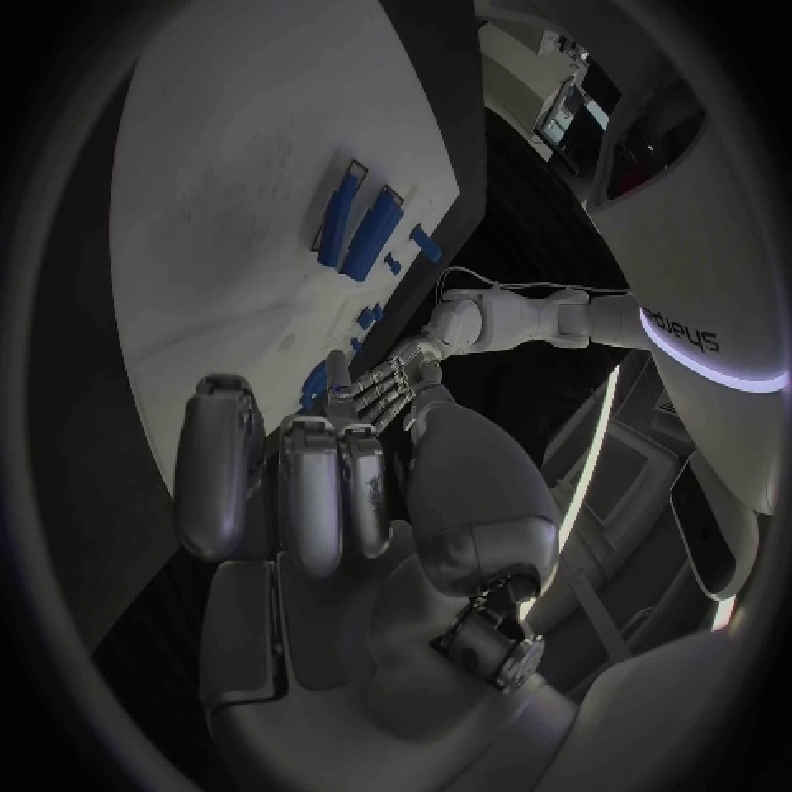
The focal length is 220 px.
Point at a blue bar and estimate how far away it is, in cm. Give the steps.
Position in the image: (339, 207)
Edge pixels: (325, 264), (347, 173)
Size in the image = √((347 − 325)² + (264 − 173)²) = 94 px
True size ≈ 5.0 cm
Depth = focal length × true size ÷ size in the image = 220 × 5.0 ÷ 94 = 11.7 cm
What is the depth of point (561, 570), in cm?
150.3
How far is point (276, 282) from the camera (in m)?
0.141
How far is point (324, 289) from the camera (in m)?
0.202
